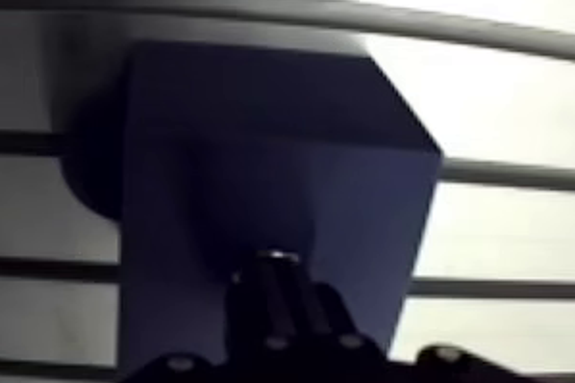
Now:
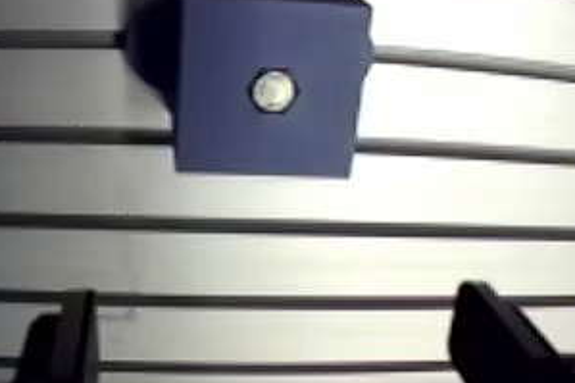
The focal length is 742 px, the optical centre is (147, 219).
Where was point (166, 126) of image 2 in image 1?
[114, 260]
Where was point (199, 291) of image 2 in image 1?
out of view
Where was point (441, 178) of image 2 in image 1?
[493, 322]
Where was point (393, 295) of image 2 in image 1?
out of view
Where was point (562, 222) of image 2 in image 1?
out of view
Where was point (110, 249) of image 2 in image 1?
out of view
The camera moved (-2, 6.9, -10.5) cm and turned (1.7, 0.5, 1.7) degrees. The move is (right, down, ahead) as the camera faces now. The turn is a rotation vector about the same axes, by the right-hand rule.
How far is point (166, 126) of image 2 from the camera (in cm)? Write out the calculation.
Match in image 1: (114, 260)
Lens distortion: small
With the camera's turn undone = (114, 260) rotated by (-1.7, -0.5, -1.7) degrees = (109, 283)
Disparity in y = 283 − 126 = 157 px
Pixels from centre = 283 − 219 = 64 px
Depth = (focal length × move down − pixels from centre × move ahead) / disparity = (742 × 6.9 − 64 × (-10.5)) / 157 = (5119.8 − (-672)) / 157 = 5791.8 / 157 = 36.9 cm
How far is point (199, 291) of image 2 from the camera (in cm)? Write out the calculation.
Match in image 1: out of view, so can't triangulate
Depth by eye ≈ 41.6 cm
